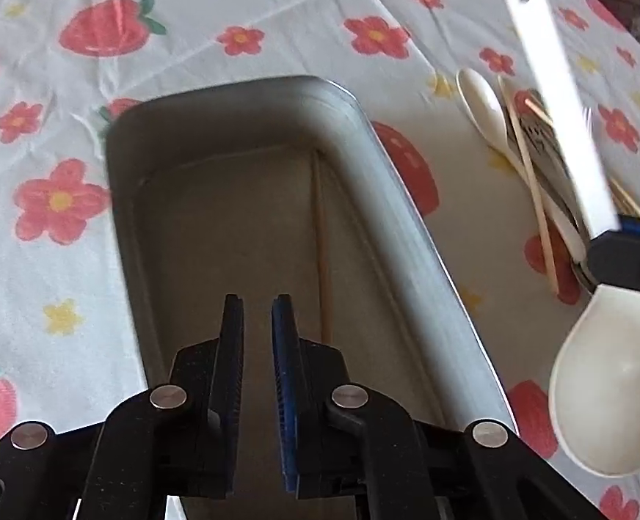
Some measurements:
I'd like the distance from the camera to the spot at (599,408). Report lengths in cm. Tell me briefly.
I'd say 12.9 cm.
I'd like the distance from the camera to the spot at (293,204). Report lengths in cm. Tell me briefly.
I'd say 24.0 cm.
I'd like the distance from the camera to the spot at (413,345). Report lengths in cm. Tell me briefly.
I'd say 21.8 cm.
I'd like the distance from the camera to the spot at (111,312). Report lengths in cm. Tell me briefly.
I'd say 19.7 cm.
